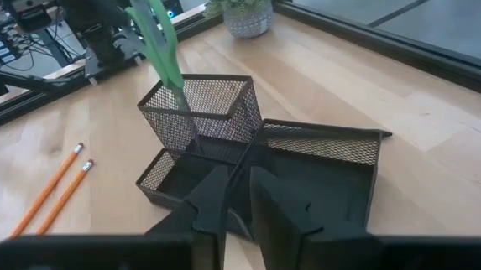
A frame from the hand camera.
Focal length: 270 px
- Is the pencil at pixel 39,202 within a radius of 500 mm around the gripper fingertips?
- Yep.
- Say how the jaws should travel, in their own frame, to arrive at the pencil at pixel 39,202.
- 252 mm to the left, 157 mm down, 211 mm forward.
